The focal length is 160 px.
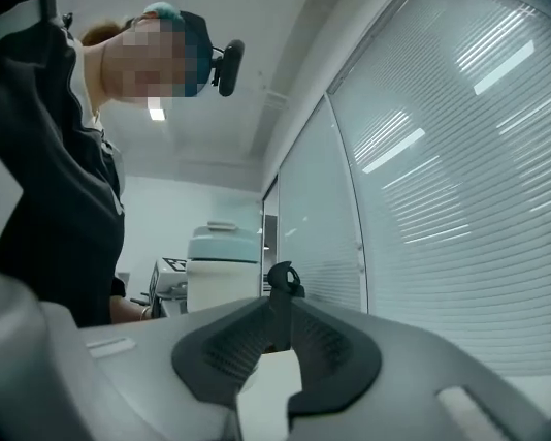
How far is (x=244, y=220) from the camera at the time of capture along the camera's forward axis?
2.591 meters

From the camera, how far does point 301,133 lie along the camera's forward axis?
1.398m

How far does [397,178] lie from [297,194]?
2.927ft

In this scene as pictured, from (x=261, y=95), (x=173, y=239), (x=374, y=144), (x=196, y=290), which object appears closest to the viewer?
(x=196, y=290)

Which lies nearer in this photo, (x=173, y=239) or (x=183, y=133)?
(x=173, y=239)

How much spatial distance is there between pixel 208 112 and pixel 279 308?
2857mm

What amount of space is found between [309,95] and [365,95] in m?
0.846

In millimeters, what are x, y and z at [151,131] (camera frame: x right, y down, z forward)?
(-2275, -1624, 2213)

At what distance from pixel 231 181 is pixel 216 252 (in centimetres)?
280.0

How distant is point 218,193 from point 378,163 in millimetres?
2481

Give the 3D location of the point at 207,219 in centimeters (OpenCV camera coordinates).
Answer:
(-109.1, -1.9, 241.6)

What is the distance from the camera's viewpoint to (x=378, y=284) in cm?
51.6

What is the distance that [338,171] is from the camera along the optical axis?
830 mm

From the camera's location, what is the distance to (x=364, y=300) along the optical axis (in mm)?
547

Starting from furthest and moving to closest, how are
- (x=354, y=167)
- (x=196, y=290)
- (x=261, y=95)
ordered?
(x=261, y=95) > (x=354, y=167) > (x=196, y=290)

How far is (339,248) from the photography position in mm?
759

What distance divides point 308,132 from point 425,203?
1.159 m

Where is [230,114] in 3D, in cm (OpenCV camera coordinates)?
(-74.5, -174.7, 224.8)

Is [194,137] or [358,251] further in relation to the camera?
[194,137]

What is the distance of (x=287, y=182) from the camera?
1624 millimetres

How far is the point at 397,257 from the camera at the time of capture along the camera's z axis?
0.460m

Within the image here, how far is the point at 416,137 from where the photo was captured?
40.4cm

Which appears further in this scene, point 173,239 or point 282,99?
point 173,239
